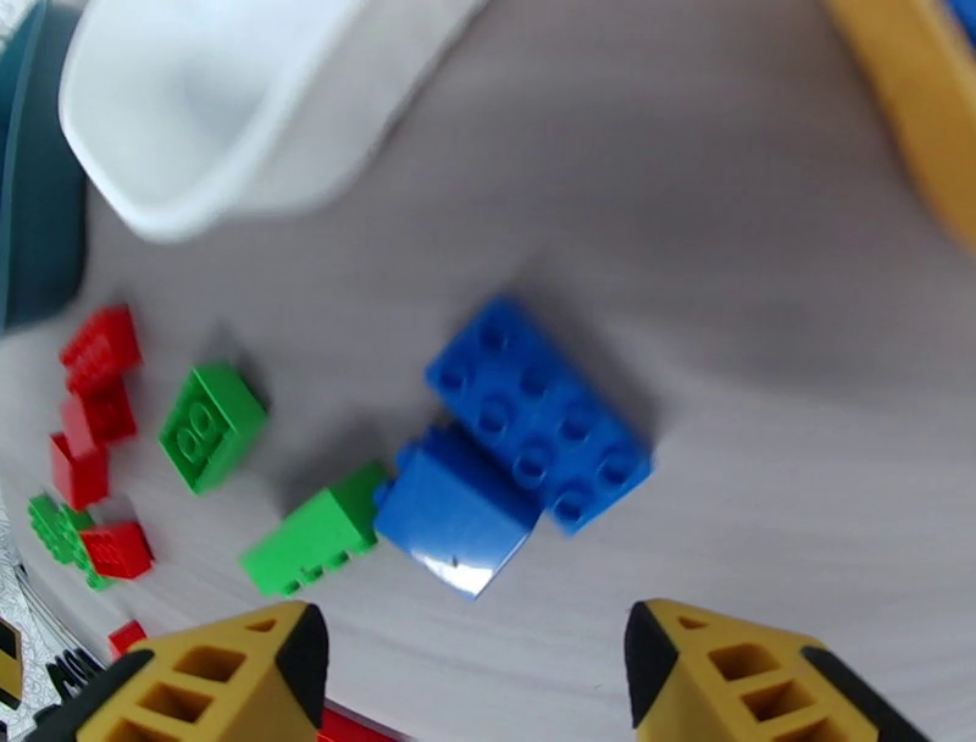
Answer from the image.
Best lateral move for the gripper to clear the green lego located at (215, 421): right.
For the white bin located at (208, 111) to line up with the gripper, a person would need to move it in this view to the right.
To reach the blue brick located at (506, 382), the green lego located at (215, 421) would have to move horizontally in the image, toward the right.
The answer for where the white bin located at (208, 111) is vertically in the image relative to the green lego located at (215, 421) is up.
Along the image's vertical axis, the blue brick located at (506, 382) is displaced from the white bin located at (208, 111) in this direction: down.
